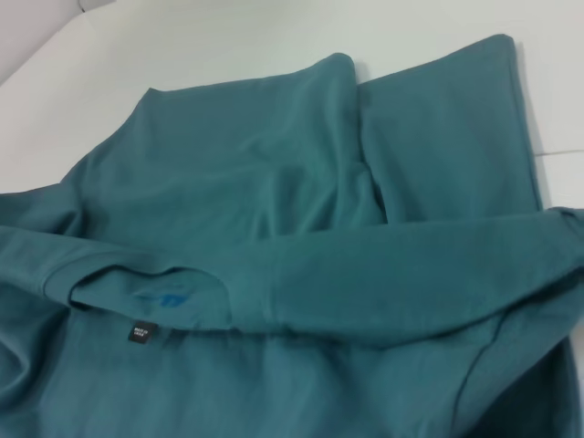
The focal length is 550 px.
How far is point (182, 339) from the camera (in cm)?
35.3
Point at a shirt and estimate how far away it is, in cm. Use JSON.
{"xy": [275, 229], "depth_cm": 39.0}
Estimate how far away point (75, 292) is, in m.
0.415
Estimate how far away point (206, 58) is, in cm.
69.8
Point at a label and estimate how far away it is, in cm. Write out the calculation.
Pixel: (140, 333)
Opposite edges: (140, 343), (145, 322)
Span in pixels = √((145 - 140)² + (343 - 322)²) = 22 px
True span ≈ 1.5 cm
Depth = focal length · true span / span in pixels = 550 · 1.5 / 22 = 37.5 cm
